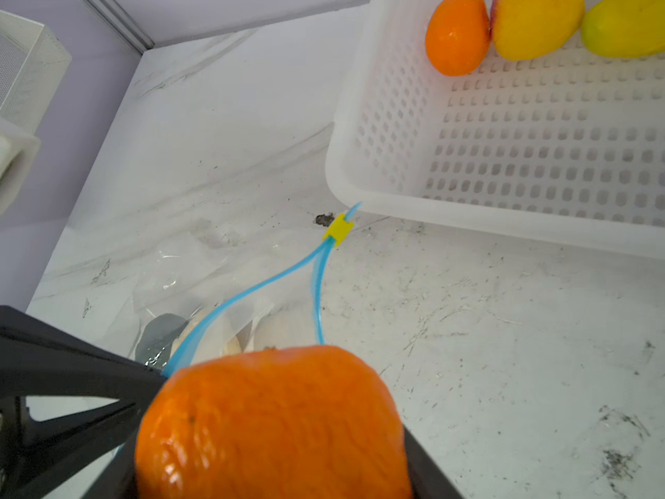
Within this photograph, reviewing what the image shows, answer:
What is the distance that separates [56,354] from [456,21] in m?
0.353

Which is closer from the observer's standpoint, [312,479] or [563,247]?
[312,479]

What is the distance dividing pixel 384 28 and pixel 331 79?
0.494 ft

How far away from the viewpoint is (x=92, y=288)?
48.2cm

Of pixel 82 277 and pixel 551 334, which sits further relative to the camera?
pixel 82 277

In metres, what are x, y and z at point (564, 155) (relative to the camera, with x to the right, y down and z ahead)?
(0.171, -0.068, 0.305)

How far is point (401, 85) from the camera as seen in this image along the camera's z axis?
1.025ft

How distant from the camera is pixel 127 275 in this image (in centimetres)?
46.3

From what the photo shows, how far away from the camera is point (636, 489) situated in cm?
24.2

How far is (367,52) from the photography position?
0.278m

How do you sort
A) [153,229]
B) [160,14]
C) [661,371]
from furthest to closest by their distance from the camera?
1. [160,14]
2. [153,229]
3. [661,371]

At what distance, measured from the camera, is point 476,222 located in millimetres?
213

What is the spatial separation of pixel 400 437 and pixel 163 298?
0.414 meters

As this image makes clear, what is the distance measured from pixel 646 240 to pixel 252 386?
0.190m

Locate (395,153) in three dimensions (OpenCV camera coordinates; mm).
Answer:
(50, -77, 315)

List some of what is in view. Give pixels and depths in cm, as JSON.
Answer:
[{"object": "round yellow fruit", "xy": [538, 8], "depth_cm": 28.9}, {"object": "white basket", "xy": [367, 191], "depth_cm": 24.1}]

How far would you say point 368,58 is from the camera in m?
0.277

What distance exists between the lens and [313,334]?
1.103 feet
